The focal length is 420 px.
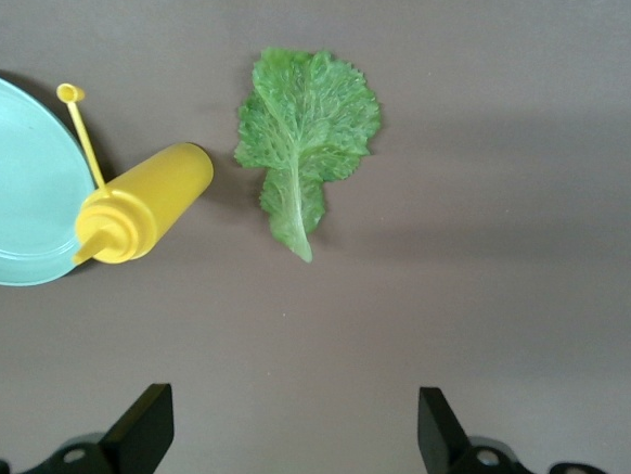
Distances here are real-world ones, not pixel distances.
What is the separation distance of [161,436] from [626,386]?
527 millimetres

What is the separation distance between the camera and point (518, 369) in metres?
0.458

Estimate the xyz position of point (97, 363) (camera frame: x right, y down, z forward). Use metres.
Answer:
(-0.250, 0.146, 0.483)

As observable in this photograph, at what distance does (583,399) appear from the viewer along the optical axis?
1.546 feet

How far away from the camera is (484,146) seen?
36.3 cm

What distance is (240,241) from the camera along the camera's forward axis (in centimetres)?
41.2

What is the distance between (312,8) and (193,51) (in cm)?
10.2

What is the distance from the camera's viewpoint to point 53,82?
0.359 metres

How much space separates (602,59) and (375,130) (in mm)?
189

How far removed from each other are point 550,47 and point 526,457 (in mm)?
474

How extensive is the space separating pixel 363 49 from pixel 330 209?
140 mm

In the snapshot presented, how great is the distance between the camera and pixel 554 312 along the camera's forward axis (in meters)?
0.426

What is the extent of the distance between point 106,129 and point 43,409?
1.211ft

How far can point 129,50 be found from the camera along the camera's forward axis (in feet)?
1.135

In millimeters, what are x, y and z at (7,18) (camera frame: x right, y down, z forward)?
(-245, -173, 341)

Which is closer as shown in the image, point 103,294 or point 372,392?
point 103,294

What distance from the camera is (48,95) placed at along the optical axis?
36.3 centimetres

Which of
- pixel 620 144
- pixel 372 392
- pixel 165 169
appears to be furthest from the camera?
pixel 372 392

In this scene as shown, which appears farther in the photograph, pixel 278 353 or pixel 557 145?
pixel 278 353

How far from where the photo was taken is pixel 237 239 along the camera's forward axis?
0.411 metres

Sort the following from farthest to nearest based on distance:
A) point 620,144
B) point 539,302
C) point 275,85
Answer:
1. point 539,302
2. point 620,144
3. point 275,85

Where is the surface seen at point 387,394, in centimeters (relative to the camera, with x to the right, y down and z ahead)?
(8.4, 18.2, 48.0)

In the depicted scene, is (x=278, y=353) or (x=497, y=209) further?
(x=278, y=353)
